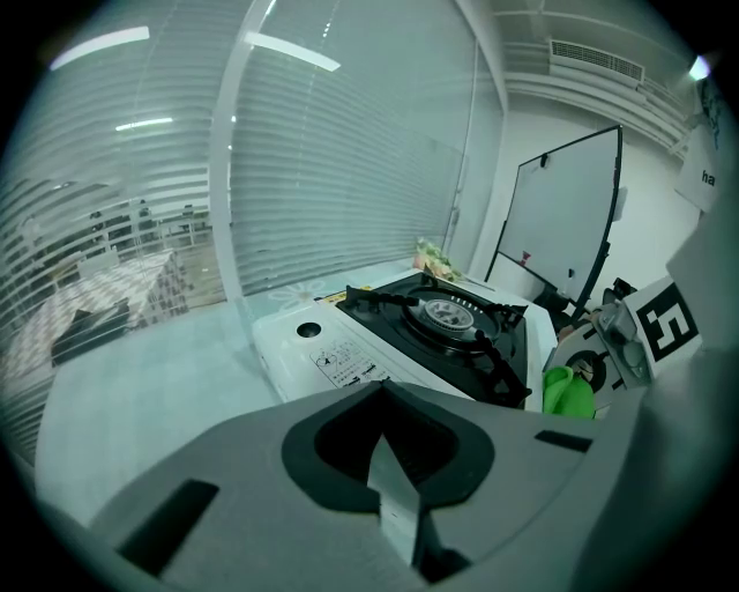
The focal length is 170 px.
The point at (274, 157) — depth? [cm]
around 27.1 centimeters
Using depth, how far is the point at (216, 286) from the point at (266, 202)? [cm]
around 19.9 centimeters
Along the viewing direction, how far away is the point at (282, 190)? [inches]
around 12.5 inches
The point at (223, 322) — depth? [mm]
around 249 millimeters
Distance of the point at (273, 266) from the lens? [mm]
around 378 millimeters
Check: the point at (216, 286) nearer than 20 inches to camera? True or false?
true
